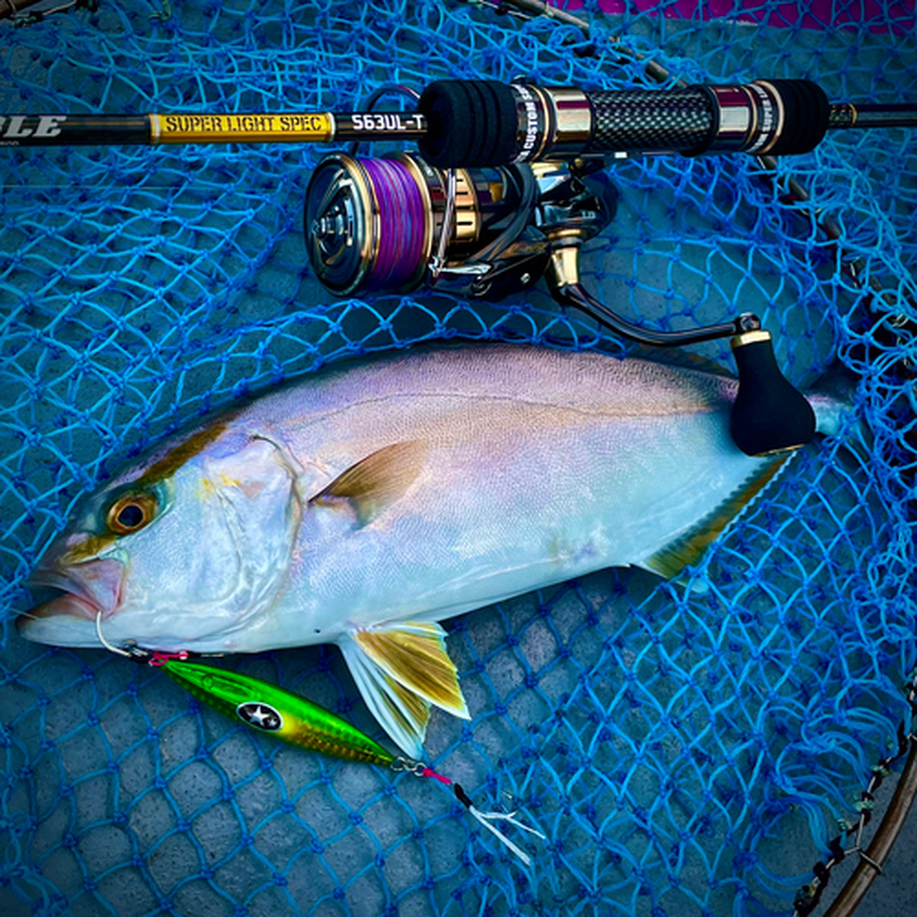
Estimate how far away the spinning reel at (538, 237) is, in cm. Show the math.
Edges: (303, 208), (810, 407)
Actual size ≈ 19.4 cm
Size in the image = √((810 − 303)² + (407 − 208)²) = 545 px
Focal length ≈ 1140 px
Distance = focal length × actual size ÷ size in the image = 1140 × 19.4 ÷ 545 = 40.6 cm
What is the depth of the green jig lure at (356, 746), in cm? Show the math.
Edges: (171, 656), (544, 839)
Actual size ≈ 14.7 cm
Size in the image = √((544 − 171)² + (839 − 656)²) = 415 px
Distance = focal length × actual size ÷ size in the image = 1140 × 14.7 ÷ 415 = 40.4 cm
